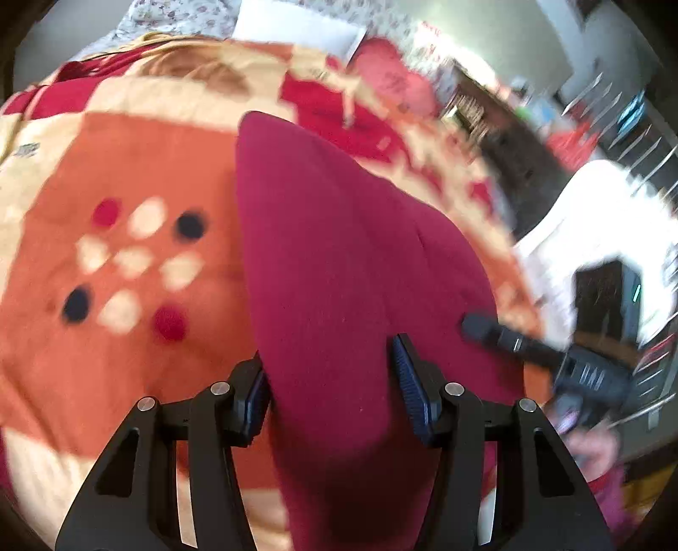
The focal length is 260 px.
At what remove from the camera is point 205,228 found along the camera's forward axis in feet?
0.661

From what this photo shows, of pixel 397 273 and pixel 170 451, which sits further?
pixel 397 273

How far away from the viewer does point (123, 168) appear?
174mm

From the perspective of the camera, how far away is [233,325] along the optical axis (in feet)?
0.571

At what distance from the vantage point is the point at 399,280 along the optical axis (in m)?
0.145

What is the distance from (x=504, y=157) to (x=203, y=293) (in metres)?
1.268

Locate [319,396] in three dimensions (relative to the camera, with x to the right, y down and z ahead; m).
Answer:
(-0.006, 0.043, 0.087)

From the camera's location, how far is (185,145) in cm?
21.1

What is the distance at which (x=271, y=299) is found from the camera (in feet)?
0.327

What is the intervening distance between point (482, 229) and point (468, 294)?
0.348 meters

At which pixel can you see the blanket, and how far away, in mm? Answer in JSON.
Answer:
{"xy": [127, 148], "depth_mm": 177}

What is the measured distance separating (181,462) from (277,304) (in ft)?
0.424

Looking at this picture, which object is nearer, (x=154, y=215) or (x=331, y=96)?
(x=154, y=215)

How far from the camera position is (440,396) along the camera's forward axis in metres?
0.074

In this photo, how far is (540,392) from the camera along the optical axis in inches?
13.12

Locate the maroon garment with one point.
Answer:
[339, 262]

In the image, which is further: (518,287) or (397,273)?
(518,287)

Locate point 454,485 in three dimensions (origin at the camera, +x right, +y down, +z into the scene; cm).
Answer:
(2.8, 4.8, 4.1)

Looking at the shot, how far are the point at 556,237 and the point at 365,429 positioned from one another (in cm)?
75.1
